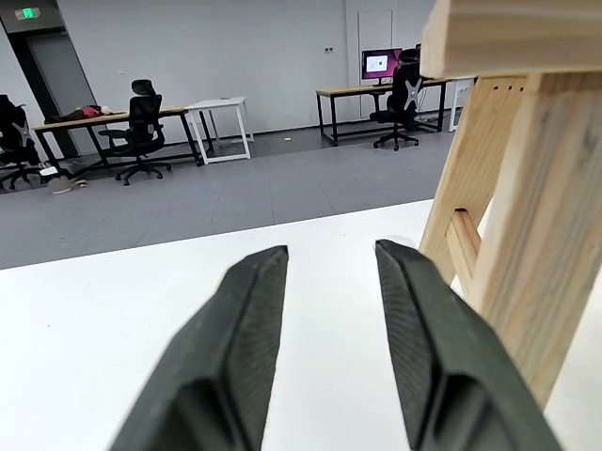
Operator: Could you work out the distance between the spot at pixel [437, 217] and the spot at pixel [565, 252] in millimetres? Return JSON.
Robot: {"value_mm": 108}
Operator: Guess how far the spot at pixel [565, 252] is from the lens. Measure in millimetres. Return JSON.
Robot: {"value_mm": 97}
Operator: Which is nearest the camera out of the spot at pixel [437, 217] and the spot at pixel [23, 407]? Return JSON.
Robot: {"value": "spot at pixel [437, 217]"}
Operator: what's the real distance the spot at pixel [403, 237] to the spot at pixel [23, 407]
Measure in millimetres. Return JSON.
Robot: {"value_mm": 455}
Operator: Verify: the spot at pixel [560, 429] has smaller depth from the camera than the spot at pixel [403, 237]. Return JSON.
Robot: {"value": true}
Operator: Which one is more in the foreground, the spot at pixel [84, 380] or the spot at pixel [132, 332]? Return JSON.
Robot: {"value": "spot at pixel [84, 380]"}
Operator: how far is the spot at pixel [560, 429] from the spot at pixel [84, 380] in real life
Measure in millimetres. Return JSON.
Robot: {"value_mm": 385}
